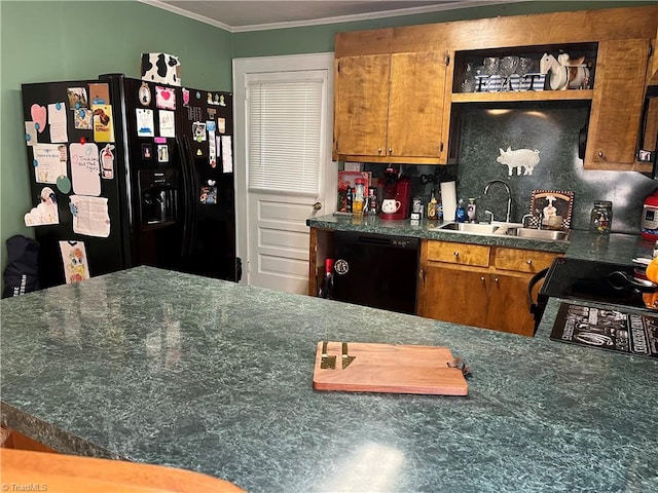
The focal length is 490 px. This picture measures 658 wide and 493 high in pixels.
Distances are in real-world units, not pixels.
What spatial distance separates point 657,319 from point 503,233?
1908mm

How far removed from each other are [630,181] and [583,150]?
1.19 feet

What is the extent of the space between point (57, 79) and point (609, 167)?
11.0 feet

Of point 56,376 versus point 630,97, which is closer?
point 56,376

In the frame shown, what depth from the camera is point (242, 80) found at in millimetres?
4320

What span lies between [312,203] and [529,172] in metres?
1.73

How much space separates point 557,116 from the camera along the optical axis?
10.6 ft

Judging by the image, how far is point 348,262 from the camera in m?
3.32

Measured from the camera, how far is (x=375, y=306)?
3260 millimetres

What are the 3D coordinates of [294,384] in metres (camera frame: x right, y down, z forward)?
(-0.07, 0.29, 1.00)

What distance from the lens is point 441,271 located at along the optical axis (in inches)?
122

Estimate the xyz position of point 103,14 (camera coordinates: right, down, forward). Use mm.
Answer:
(-1491, -1532, 3213)

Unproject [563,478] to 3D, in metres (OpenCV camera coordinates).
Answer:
(0.35, 0.35, 0.73)

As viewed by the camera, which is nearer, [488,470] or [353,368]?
[488,470]

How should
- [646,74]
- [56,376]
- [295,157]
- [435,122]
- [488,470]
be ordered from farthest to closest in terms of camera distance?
[295,157] → [435,122] → [646,74] → [56,376] → [488,470]

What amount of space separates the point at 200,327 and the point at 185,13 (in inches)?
129

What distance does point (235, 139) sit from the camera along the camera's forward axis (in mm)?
4453

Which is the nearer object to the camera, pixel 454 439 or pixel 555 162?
pixel 454 439

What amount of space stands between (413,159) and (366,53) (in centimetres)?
82

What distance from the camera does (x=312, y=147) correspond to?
407 centimetres

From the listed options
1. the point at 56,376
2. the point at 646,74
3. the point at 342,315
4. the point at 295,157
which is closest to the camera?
the point at 56,376

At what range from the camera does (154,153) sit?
9.28 feet

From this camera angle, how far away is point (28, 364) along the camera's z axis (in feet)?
3.55
